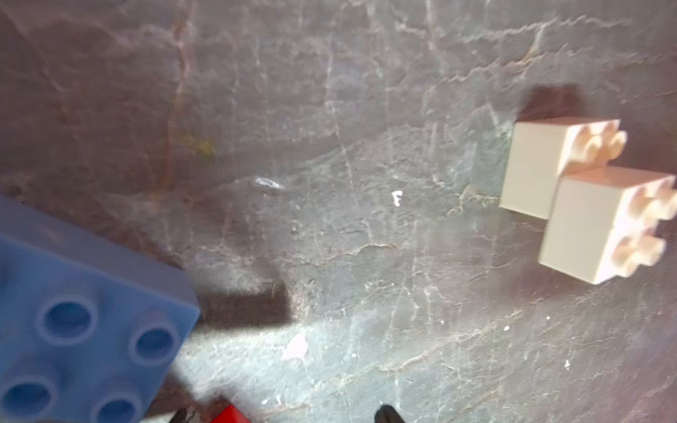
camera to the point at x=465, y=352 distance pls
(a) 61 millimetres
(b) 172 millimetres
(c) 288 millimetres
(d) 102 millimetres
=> (b) 172 millimetres
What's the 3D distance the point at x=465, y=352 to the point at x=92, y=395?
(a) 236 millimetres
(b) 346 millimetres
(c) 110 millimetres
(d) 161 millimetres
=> (d) 161 millimetres
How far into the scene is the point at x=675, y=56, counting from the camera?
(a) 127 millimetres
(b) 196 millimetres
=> (b) 196 millimetres
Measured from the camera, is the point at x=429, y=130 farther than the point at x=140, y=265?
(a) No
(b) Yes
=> (b) Yes
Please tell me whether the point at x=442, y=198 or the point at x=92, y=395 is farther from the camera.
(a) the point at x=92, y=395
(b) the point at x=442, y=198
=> (b) the point at x=442, y=198
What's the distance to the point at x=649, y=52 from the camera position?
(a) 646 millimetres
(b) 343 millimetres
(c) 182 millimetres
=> (c) 182 millimetres
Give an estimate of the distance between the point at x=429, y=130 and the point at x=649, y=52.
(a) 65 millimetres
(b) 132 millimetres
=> (b) 132 millimetres
